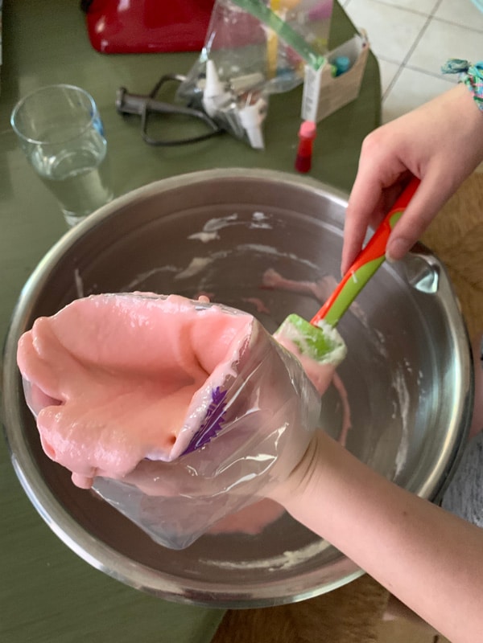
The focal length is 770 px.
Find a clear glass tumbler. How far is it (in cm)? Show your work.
Position in the image: (65, 147)
Edges: (43, 88), (91, 211)
Size in the image = √((91 − 43)² + (211 − 88)²) = 132 px
True size ≈ 11.6 cm
Depth = focal length × true size / size in the image = 770 × 11.6 / 132 = 67.7 cm
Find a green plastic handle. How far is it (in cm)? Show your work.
Position in the image: (364, 262)
Edges: (315, 325), (419, 180)
Size in the image = √((419 − 315)² + (325 − 180)²) = 178 px
True size ≈ 13.9 cm
Depth = focal length × true size / size in the image = 770 × 13.9 / 178 = 60.1 cm
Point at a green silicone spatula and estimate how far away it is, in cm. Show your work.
Position in the image: (343, 295)
Edges: (303, 354), (419, 179)
Size in the image = √((419 − 303)² + (354 − 179)²) = 210 px
True size ≈ 16.4 cm
Depth = focal length × true size / size in the image = 770 × 16.4 / 210 = 60.1 cm
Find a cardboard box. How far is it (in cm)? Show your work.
Position in the image: (336, 86)
Edges: (303, 120), (366, 38)
Size in the image = √((366 − 303)² + (120 − 38)²) = 103 px
True size ≈ 9.4 cm
Depth = focal length × true size / size in the image = 770 × 9.4 / 103 = 70.3 cm
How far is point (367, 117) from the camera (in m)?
0.723
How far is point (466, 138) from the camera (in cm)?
57.0
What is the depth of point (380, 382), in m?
0.670
